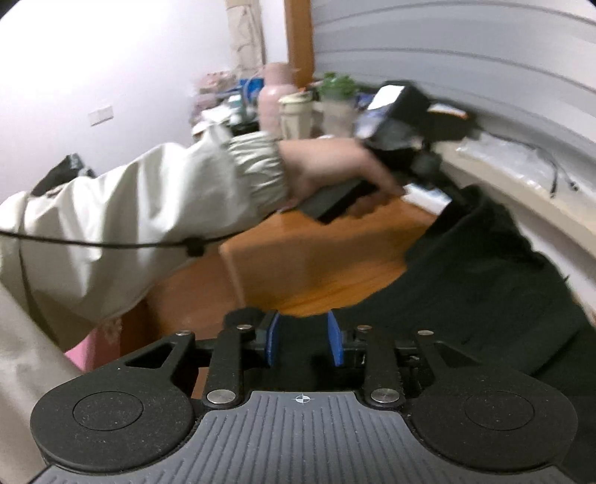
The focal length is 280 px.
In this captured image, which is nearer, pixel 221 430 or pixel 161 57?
pixel 221 430

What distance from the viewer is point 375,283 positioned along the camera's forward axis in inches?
13.38

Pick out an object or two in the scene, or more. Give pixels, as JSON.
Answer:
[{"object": "sleeve", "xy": [123, 209]}]

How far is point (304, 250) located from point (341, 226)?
0.082 metres

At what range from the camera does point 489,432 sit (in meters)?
0.040

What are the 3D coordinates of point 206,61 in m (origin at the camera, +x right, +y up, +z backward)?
(-0.548, 1.063, -1.196)

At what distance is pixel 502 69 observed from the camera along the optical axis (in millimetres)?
305

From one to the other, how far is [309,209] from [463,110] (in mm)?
413

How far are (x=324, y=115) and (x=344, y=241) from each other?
0.380m

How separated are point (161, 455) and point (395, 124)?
273 millimetres

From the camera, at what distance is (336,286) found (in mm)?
338

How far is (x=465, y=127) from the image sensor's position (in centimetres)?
41.4

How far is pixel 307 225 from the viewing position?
0.454 metres

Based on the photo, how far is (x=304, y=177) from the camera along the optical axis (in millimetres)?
268

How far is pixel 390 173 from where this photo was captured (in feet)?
0.887

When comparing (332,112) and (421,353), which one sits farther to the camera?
(332,112)

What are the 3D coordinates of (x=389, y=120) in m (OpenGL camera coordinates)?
(0.079, 0.124, -0.230)

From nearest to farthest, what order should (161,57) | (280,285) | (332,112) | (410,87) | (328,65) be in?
(410,87), (280,285), (332,112), (328,65), (161,57)
